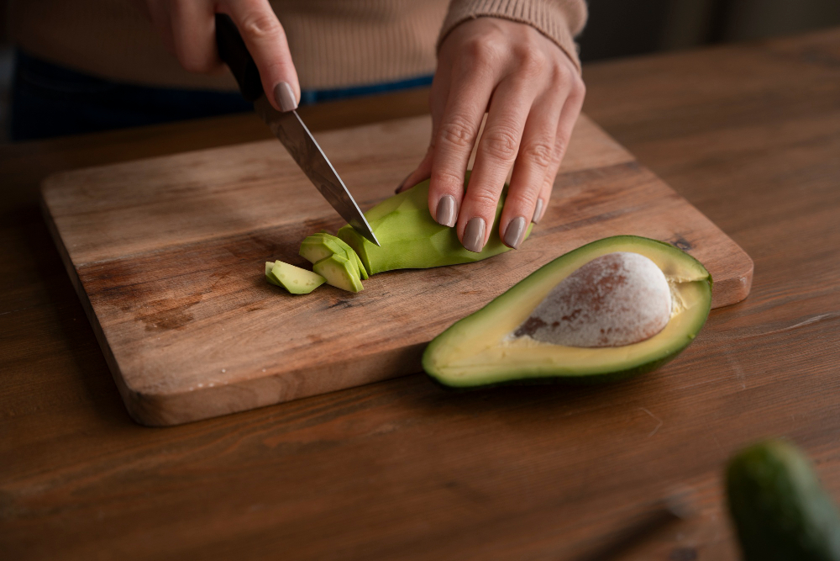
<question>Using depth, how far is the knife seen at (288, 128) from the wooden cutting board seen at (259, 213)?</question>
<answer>4.8 centimetres</answer>
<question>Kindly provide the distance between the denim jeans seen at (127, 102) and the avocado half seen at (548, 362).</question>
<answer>37.9 centimetres</answer>
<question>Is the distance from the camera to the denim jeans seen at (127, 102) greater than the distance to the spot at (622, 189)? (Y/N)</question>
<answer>Y</answer>
